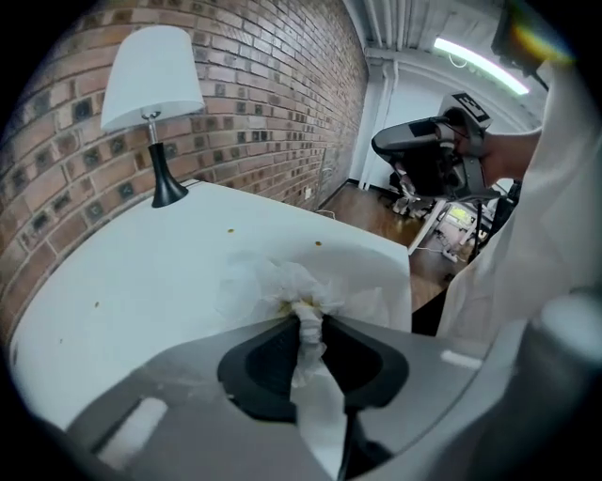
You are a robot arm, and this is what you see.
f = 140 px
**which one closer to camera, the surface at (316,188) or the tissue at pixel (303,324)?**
tissue at pixel (303,324)

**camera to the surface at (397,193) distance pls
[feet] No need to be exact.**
8

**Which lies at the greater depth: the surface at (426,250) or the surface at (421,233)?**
surface at (426,250)

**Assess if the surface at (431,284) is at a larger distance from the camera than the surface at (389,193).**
Nope.

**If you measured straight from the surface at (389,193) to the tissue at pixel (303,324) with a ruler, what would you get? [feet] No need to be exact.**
11

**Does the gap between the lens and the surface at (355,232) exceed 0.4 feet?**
Yep.

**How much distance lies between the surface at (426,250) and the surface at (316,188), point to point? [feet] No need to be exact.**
5

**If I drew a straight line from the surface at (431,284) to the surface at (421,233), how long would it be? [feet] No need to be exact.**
2

